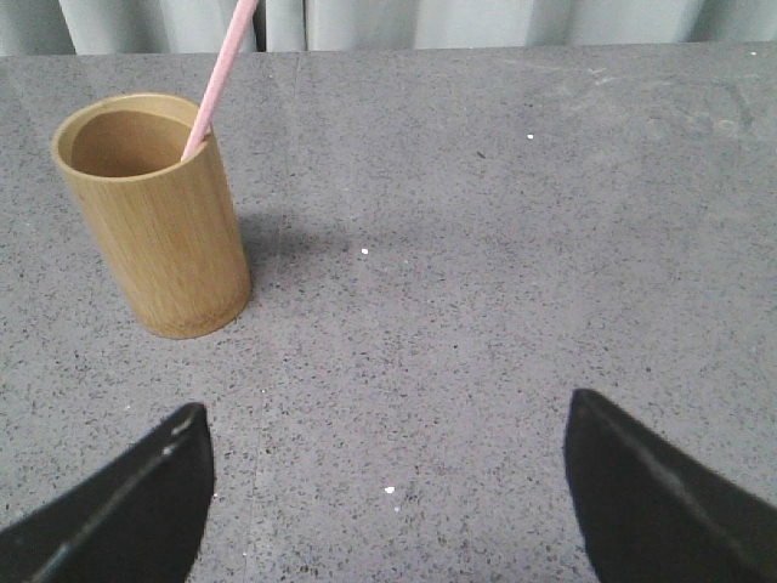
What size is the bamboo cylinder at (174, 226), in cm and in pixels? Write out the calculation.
True size: about 14.8 cm
Endpoints: (109, 98), (224, 324)
Size in pixels = sqrt((224 - 109)^2 + (324 - 98)^2) = 254 px
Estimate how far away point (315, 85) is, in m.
0.59
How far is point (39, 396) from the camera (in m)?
0.35
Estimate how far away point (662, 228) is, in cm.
45.5
